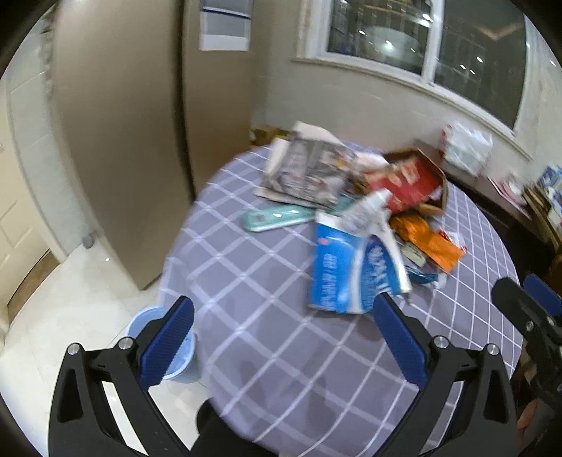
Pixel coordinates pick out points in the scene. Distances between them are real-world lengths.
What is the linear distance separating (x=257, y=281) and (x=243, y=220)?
8.2cm

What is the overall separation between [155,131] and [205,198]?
58.7 cm

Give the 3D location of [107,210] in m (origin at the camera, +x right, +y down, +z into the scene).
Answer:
(-0.603, -0.067, 0.570)

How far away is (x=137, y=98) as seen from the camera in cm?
49.1

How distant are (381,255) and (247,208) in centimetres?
16.0

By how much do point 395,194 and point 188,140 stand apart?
2.671ft

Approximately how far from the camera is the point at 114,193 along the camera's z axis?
0.576 m

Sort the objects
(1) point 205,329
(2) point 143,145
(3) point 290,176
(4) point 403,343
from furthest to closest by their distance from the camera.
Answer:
1. (2) point 143,145
2. (3) point 290,176
3. (1) point 205,329
4. (4) point 403,343

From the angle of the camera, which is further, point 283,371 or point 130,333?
point 130,333

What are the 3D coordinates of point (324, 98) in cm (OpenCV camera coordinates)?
(26.8, -80.6, 114.6)

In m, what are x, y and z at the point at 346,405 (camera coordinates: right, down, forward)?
(0.046, 0.124, 0.109)

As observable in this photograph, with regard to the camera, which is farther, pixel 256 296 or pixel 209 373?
pixel 256 296

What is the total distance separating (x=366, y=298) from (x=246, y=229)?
0.458 ft

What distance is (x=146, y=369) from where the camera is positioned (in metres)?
0.055

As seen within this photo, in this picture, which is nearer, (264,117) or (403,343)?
(403,343)

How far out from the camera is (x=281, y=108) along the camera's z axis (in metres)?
1.331

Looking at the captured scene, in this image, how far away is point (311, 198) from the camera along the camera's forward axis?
24.4 cm

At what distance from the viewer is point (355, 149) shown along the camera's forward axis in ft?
1.481

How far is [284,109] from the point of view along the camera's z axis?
132.5cm

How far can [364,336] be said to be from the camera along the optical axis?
151 millimetres

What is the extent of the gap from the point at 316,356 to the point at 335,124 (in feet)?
4.421

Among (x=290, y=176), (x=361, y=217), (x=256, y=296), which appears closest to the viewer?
(x=256, y=296)

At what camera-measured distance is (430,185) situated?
22.4cm
